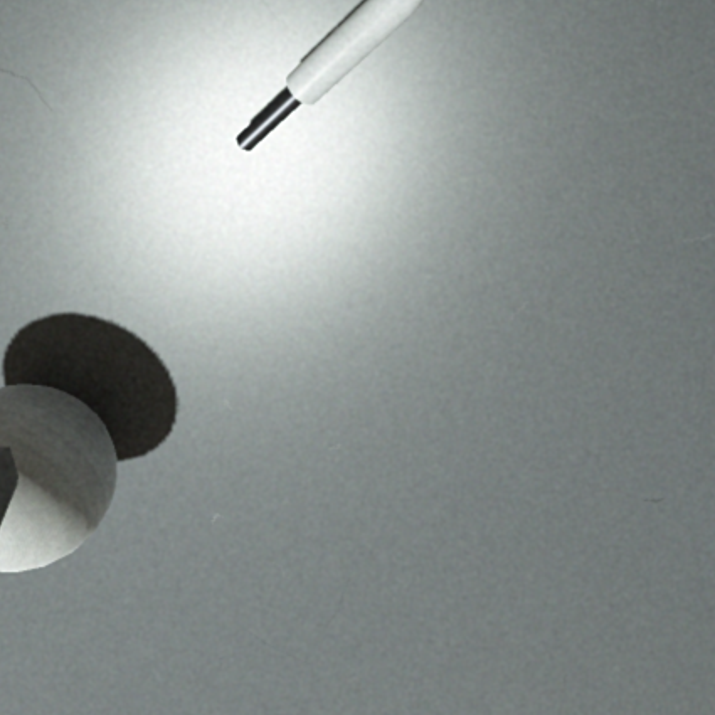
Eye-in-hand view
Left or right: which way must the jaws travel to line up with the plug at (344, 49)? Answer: left
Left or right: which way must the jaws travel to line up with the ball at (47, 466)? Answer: left
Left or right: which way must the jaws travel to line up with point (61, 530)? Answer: left
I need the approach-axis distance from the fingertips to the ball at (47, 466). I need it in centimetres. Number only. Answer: 8
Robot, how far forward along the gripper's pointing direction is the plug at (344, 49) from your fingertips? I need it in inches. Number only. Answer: 3
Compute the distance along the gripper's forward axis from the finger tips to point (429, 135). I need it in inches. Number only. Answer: 3
